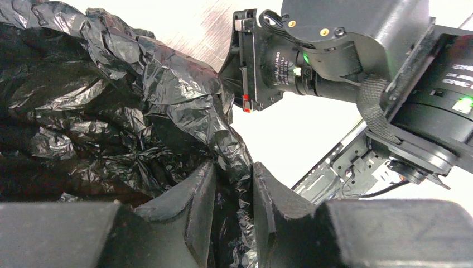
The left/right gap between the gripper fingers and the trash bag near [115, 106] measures 14.3 cm to the left.
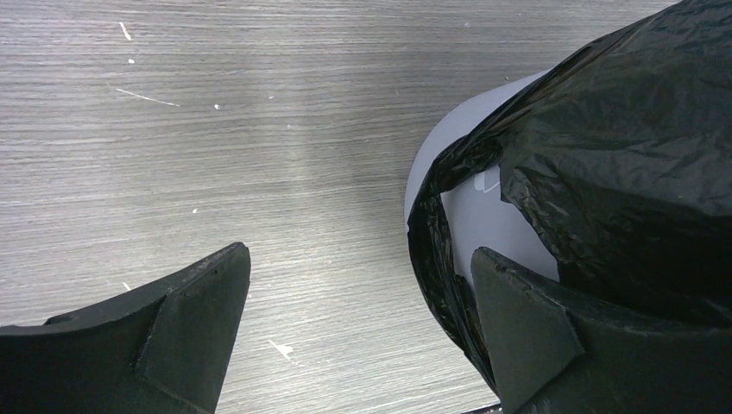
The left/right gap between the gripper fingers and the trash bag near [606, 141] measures 6.1 cm to the right.
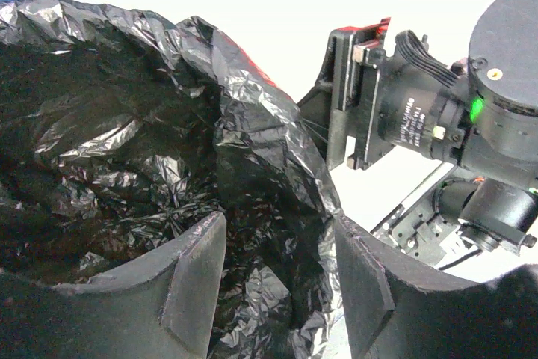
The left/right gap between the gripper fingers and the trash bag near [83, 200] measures 15.9 cm to the left.
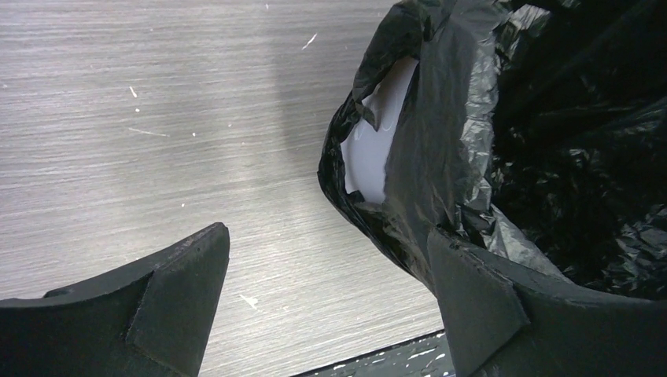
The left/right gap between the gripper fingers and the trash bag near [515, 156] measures 17.9 cm to the right.
